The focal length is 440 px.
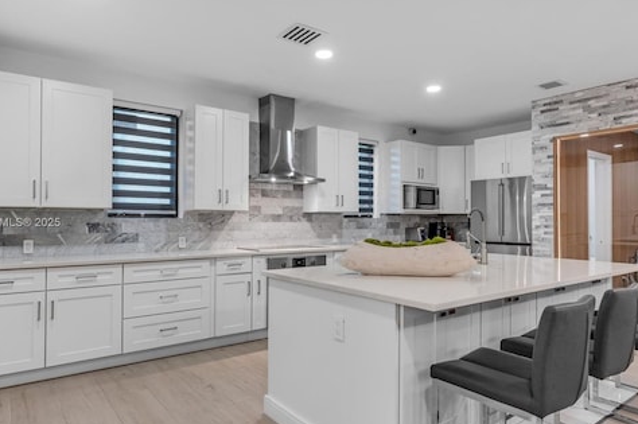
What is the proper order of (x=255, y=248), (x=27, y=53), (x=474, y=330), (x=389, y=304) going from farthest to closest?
(x=255, y=248) > (x=27, y=53) > (x=474, y=330) > (x=389, y=304)

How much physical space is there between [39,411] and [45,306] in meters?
0.80

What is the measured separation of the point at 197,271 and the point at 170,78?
1889 millimetres

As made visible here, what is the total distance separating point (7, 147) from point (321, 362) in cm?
289

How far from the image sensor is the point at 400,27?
3.19 meters

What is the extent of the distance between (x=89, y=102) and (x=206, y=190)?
1.25 m

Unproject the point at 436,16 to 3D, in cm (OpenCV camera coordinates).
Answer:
(80, -133, 303)

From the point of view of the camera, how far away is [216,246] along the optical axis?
15.6 ft

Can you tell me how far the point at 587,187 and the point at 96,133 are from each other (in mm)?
5043

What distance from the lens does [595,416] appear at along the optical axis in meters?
2.68

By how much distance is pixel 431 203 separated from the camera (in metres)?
6.33

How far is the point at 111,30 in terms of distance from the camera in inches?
127

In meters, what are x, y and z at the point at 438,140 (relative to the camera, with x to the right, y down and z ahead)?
(1.90, -1.13, 7.04)

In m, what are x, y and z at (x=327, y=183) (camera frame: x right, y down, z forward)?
(0.11, -0.34, 5.32)

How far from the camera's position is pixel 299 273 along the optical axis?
2.57 meters

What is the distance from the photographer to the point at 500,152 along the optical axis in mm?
5662

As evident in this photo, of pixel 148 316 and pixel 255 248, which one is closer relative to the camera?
pixel 148 316

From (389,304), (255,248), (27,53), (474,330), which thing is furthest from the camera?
(255,248)

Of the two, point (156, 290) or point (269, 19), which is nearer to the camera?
point (269, 19)

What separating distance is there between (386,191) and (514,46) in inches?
112

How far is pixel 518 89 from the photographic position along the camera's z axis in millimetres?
4673

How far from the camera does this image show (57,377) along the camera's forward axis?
3.37 metres
